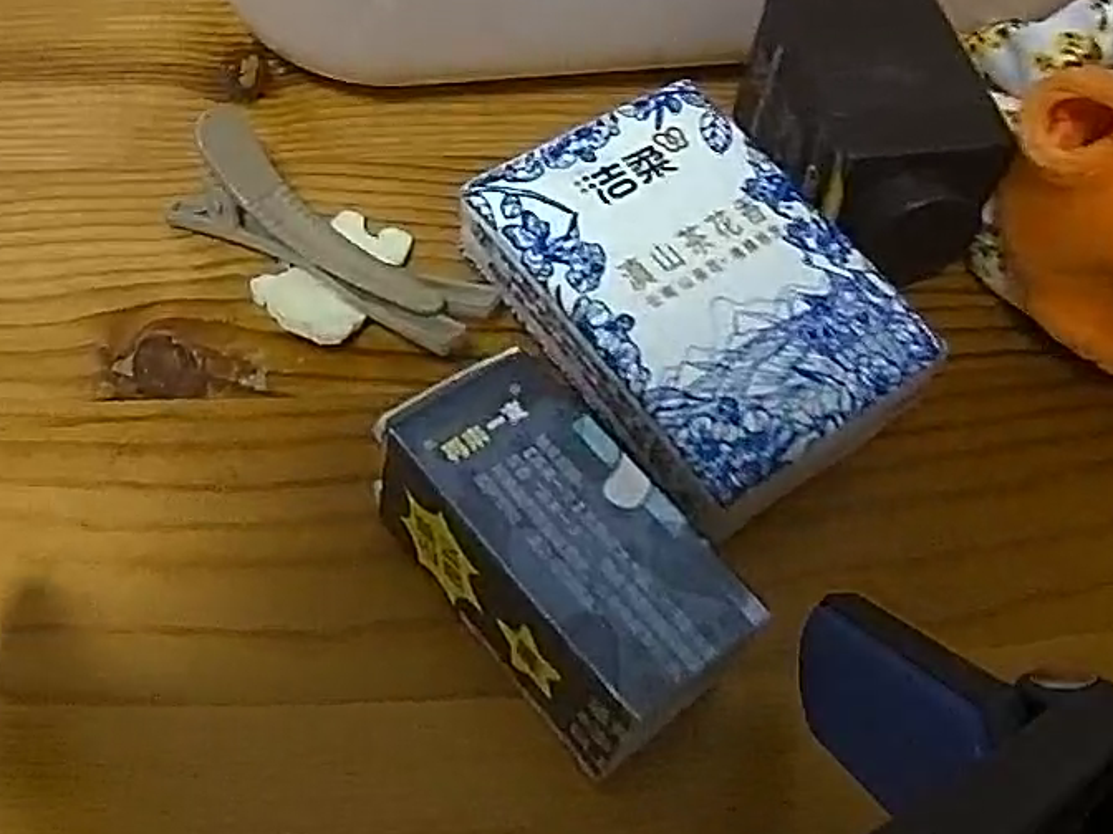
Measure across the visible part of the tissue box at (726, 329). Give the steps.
True span ≈ 6.4 cm
Opposite edges: (555, 139), (839, 455)
Span in the image = √((839 - 555)² + (455 - 139)²) = 425 px
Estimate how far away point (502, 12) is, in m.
0.202
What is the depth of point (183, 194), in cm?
21.3
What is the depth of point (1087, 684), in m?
0.090
